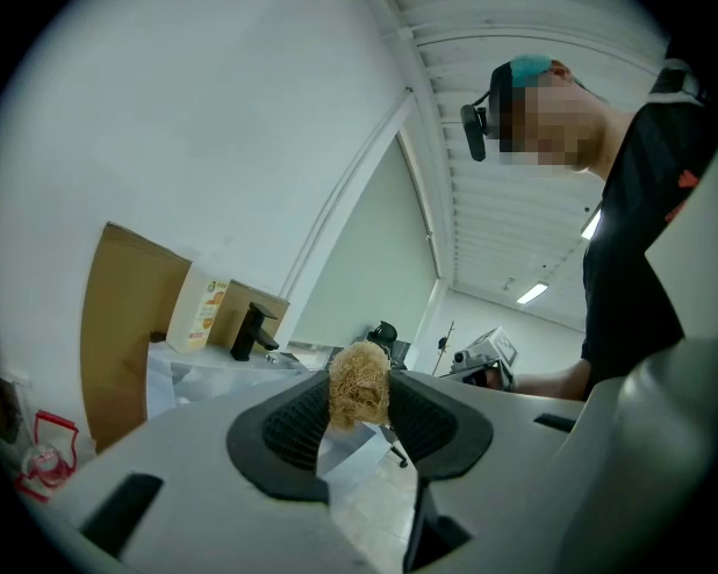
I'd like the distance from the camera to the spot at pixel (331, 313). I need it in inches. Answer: 48.9 inches
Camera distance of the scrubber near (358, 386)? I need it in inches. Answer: 3.7 inches
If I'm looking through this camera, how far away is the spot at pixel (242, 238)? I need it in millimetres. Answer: 482 millimetres
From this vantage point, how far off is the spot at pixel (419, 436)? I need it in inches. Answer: 2.6 inches
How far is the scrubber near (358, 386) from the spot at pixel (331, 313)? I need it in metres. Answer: 1.171 metres
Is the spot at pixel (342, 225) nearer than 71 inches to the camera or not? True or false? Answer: true
